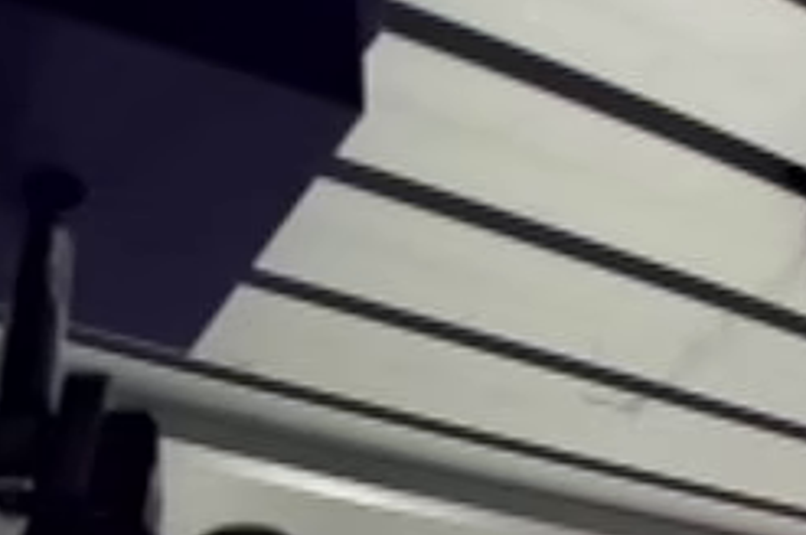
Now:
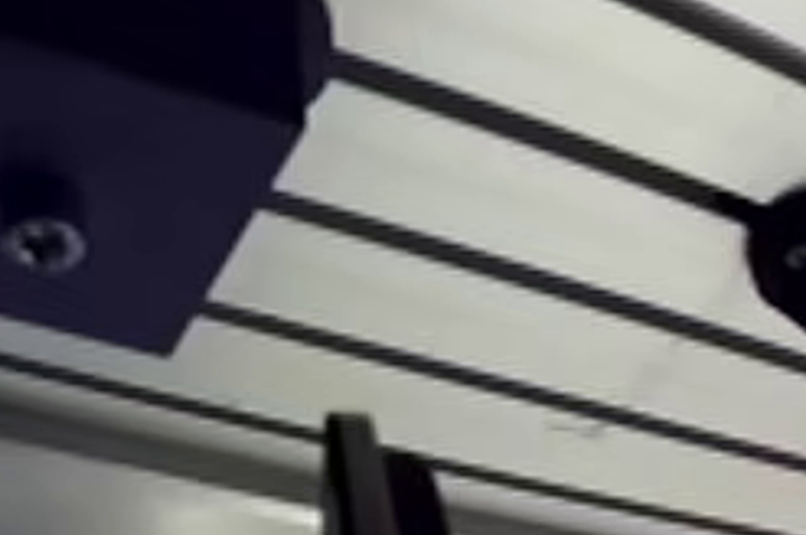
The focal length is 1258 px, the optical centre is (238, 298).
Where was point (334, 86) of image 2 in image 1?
[385, 40]
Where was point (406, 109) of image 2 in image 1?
[459, 63]
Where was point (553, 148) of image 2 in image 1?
[618, 113]
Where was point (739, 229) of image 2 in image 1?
out of view
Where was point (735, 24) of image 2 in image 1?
out of view
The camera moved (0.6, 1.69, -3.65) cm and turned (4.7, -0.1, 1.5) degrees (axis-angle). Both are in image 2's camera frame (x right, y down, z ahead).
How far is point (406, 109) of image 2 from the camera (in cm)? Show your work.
Same point in image 1: (459, 63)
Lens distortion: small
Without the rotation = (459, 63) rotated by (-4.7, 0.1, -1.5) degrees = (454, 163)
Parallax in y = 163 - 109 = 54 px
Pixels from centre = 163 - 298 = -135 px
Depth = (focal length * move down - pixels from centre * move ahead) / parallax = (1258 * 1.69 - (-135) * (-3.65)) / 54 = (2126.02 - 492.75) / 54 = 1633.27 / 54 = 30.2 cm
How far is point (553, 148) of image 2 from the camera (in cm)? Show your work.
Same point in image 1: (618, 113)
Lens distortion: too large to triangulate
Depth by eye: about 31.9 cm
